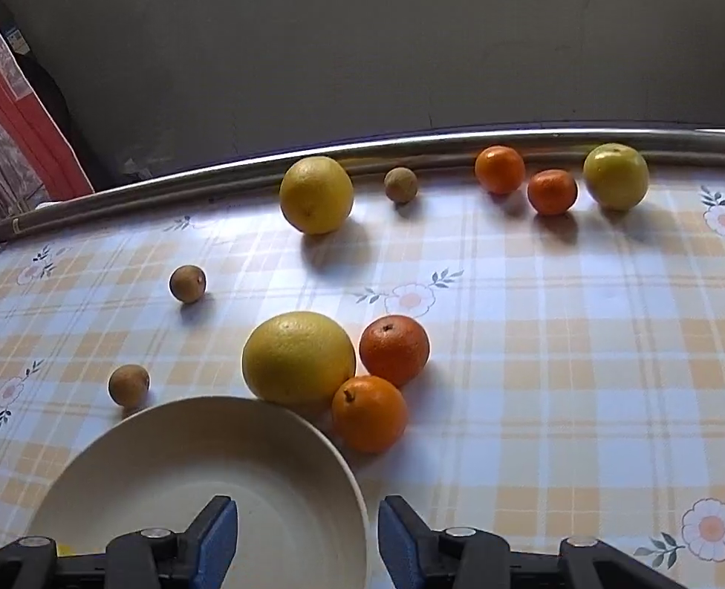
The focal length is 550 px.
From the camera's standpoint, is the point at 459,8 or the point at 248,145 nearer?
the point at 459,8

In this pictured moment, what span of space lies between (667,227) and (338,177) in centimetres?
23.4

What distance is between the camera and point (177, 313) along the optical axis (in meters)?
0.40

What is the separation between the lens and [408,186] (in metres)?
0.41

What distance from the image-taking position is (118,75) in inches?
58.47

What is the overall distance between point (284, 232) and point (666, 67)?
127.1cm

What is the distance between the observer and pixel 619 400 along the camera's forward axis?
260mm

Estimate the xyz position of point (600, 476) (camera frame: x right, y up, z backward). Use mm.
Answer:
(114, -81, -234)

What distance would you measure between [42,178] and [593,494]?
1.06 metres

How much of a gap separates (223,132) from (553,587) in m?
1.68

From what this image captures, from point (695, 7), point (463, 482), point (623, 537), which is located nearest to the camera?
point (623, 537)

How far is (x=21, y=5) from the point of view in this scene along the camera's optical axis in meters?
1.31

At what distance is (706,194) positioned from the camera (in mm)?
356

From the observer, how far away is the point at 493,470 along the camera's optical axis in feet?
0.82

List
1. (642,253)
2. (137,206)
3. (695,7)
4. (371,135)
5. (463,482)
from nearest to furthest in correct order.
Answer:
(463,482)
(642,253)
(137,206)
(695,7)
(371,135)

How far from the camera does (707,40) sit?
110.6 cm

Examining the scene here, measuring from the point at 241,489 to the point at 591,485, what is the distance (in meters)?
0.18

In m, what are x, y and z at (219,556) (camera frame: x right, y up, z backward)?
(-0.028, -0.053, -0.101)

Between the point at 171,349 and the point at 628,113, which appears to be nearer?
the point at 171,349

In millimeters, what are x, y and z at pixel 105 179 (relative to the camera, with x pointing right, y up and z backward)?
(-840, 408, -1694)

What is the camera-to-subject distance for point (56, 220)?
55.9 cm

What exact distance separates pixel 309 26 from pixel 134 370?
125.5 cm
